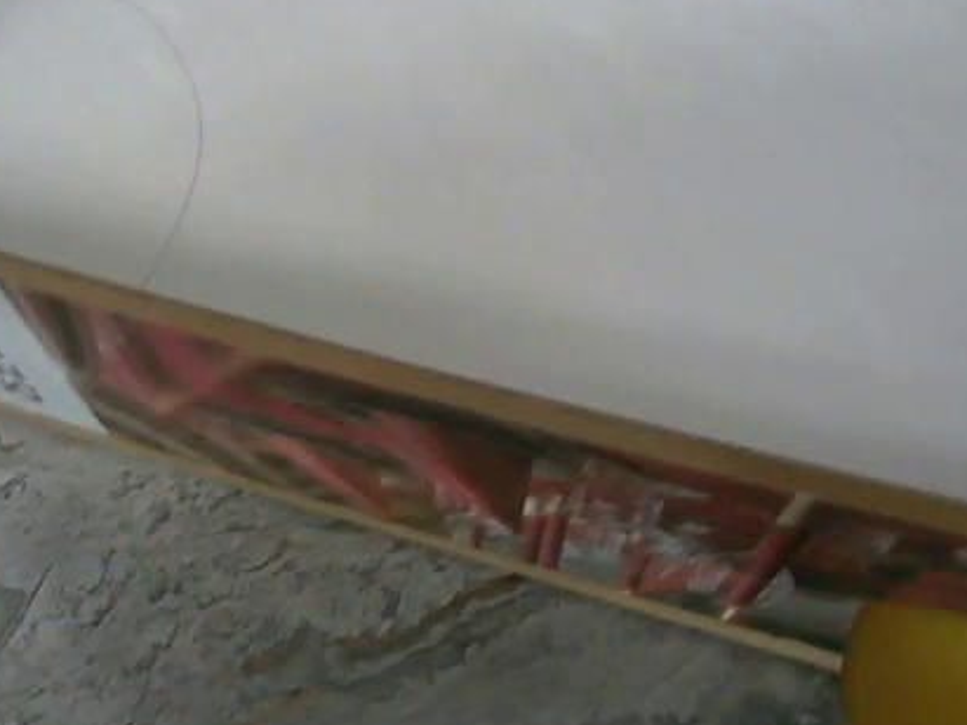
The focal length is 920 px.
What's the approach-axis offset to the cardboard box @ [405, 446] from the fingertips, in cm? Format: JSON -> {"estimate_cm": 2.1}
